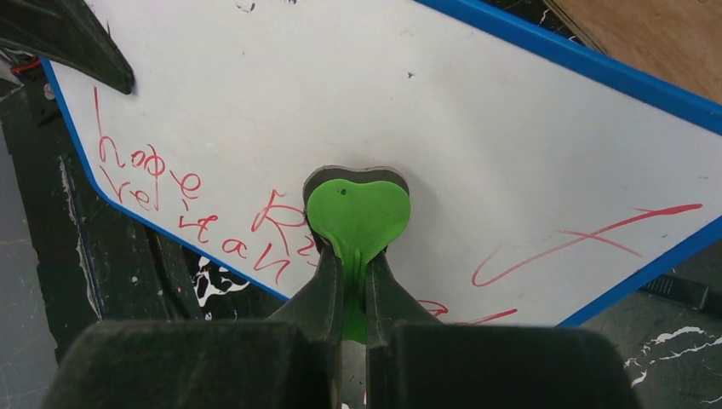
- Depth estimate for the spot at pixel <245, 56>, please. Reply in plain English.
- Maybe 5.8 in.
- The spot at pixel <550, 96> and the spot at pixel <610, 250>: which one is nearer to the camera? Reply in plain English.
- The nearer one is the spot at pixel <550, 96>.
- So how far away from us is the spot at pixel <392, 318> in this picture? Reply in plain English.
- 3.2 in or so.
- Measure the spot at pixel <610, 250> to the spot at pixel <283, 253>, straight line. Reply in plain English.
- 6.2 in
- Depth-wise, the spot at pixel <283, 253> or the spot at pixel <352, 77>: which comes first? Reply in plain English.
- The closer one is the spot at pixel <352, 77>.
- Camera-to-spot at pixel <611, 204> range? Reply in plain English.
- Looks like 5.1 in.
